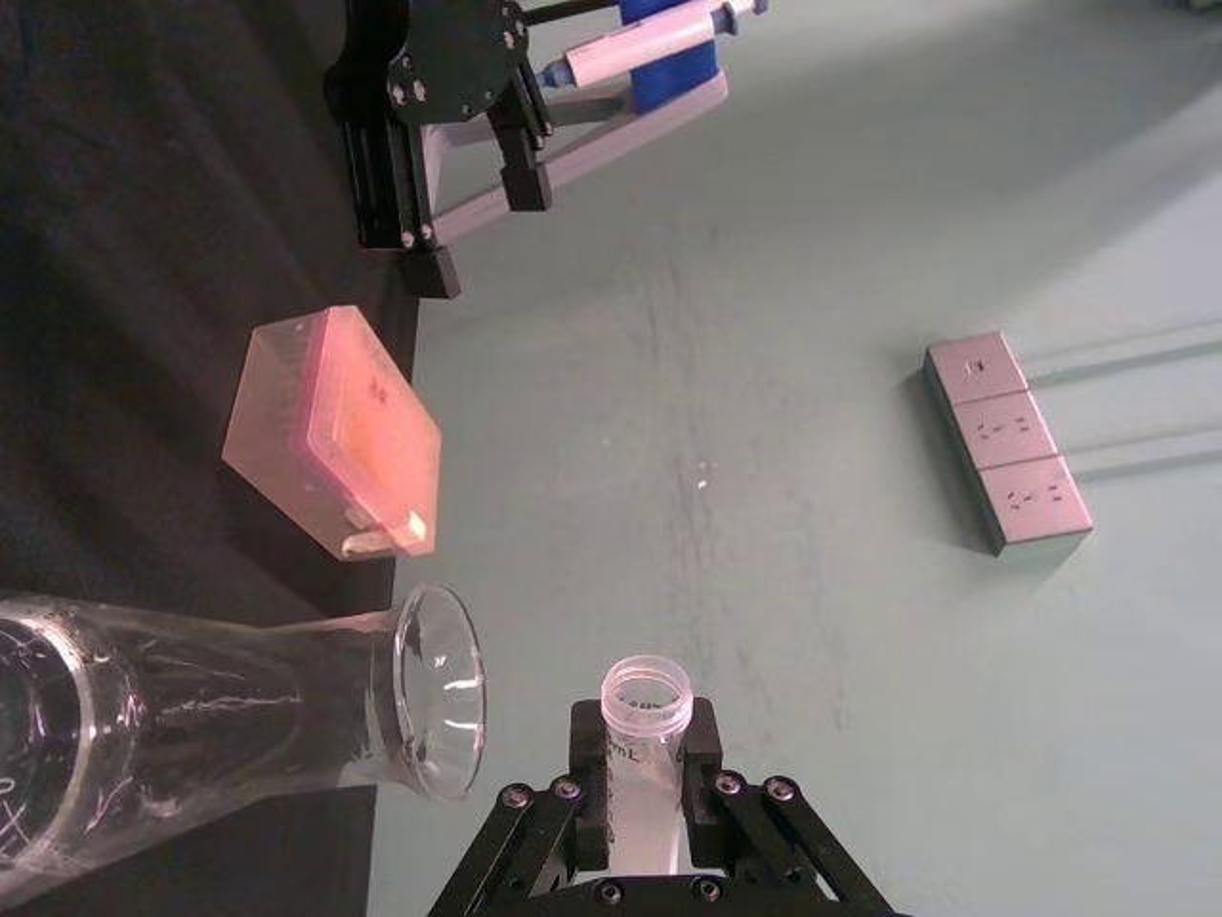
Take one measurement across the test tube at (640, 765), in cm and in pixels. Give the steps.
Real size ≈ 1.4 cm
Opposite edges: (608, 765), (680, 765)
Size in pixels = 680 - 608 = 72 px
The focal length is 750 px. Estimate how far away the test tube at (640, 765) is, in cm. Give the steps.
Depth = focal length · real size / size in pixels = 750 · 1.4 / 72 = 14.6 cm
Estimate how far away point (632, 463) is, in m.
0.91
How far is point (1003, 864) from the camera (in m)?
0.64
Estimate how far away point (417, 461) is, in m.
0.41
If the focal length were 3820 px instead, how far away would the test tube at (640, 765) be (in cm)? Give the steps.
Depth = focal length · real size / size in pixels = 3820 · 1.4 / 72 = 74.3 cm
